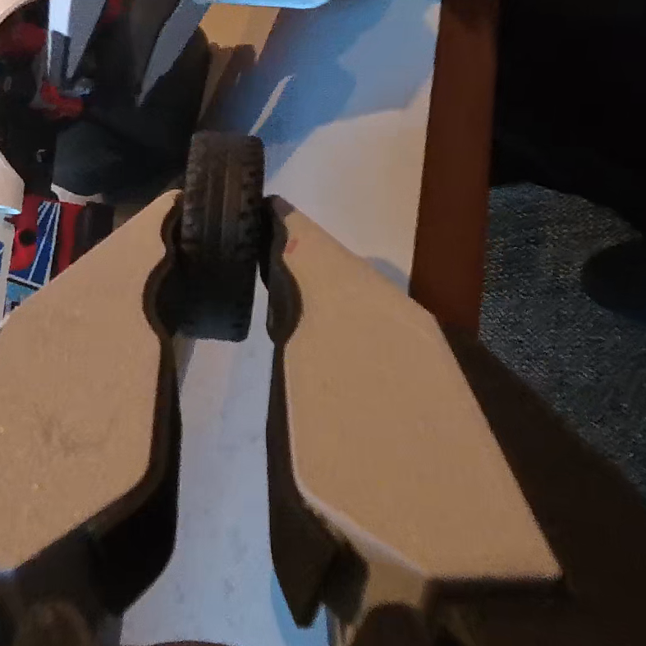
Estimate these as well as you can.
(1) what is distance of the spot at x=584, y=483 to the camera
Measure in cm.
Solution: ~7.9 centimetres.
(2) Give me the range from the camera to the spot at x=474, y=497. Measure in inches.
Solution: ~3.0 inches.
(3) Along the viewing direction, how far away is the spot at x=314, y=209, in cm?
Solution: ~18.6 centimetres.
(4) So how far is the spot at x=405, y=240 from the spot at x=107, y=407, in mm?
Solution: ~100 millimetres.
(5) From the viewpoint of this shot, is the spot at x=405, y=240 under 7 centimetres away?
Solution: No.
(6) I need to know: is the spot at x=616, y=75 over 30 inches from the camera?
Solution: No.
